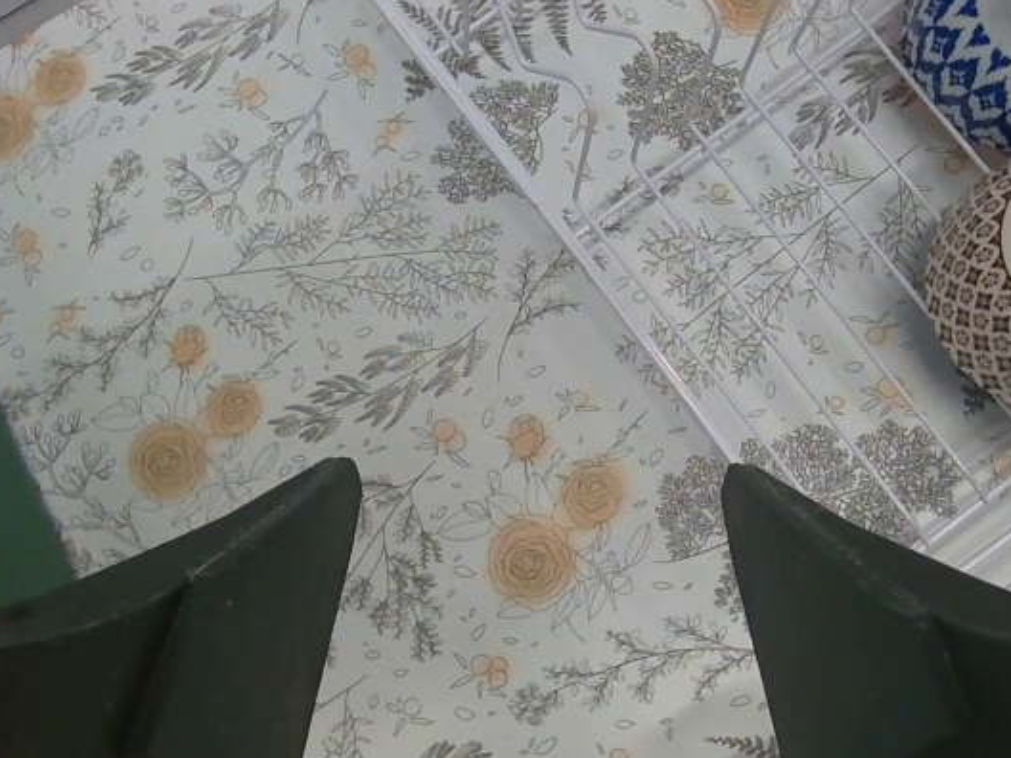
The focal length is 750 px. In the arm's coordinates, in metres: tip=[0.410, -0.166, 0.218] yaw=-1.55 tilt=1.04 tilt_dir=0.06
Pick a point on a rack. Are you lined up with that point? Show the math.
Rack: at (581, 173)
Spot straight below the gripper: (573, 495)
Gap right in the picture: about 0.004 m
Gap up in the picture: about 0.151 m
Picture right, in the arm's axes = (cos(yaw), sin(yaw)) = (cos(-1.55), sin(-1.55)) = (0.021, -1.000)
Picture up, in the arm's axes = (-sin(yaw), cos(yaw)) = (1.000, 0.021)
Move = gap right * picture right + gap up * picture up = 0.004 * (0.021, -1.000) + 0.151 * (1.000, 0.021) = (0.151, -0.001) m
Goal = tip + move = (0.410, -0.166) + (0.151, -0.001) = (0.561, -0.167) m
Distance to move = sqrt(0.151^2 + (-0.001)^2) = 0.151 m
Lined up (within 0.02 m)? 0.151 >= 0.02, so no
